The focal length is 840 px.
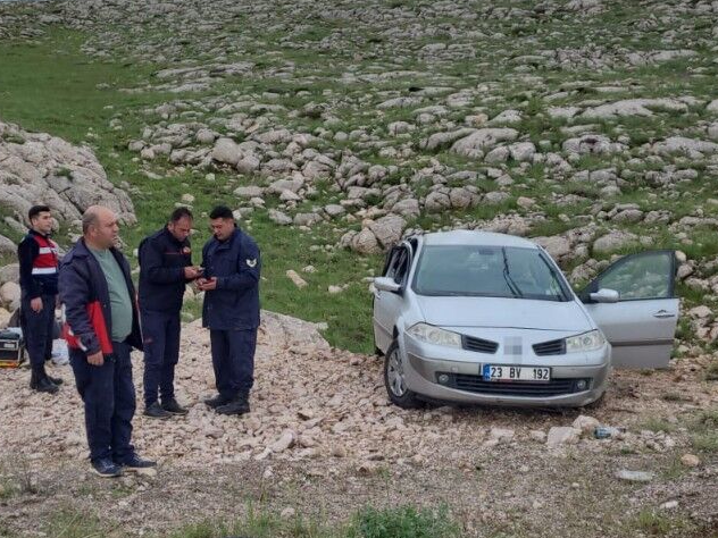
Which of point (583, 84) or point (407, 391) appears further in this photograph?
point (583, 84)

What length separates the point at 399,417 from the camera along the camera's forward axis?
7632 mm

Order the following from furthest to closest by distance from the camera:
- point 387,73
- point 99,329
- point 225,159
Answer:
1. point 387,73
2. point 225,159
3. point 99,329

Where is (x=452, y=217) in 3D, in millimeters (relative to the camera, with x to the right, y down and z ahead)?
(1811, -1025, 16608)

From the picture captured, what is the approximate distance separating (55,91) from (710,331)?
2329 cm

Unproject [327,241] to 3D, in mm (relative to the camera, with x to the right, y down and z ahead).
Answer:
(-637, -556, 16492)

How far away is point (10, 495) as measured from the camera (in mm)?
5497

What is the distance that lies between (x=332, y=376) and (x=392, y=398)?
144 cm

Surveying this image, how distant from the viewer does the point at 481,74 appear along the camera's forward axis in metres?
28.6

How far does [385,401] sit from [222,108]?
17.8m

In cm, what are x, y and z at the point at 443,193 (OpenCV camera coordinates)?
(170, -155, 1726)

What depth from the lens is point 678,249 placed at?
12957 mm

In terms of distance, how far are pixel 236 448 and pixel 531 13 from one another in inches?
1416

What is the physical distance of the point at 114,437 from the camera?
619 centimetres

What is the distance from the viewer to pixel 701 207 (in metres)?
14.9

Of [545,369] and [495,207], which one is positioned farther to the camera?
[495,207]

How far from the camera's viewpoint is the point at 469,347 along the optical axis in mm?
7485

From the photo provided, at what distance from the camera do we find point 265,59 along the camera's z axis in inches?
1285

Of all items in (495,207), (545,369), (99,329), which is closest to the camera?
(99,329)

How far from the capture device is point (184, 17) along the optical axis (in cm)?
4338

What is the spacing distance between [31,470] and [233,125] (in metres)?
17.3

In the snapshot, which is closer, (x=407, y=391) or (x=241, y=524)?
(x=241, y=524)

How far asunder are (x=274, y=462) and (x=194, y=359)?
3593 mm
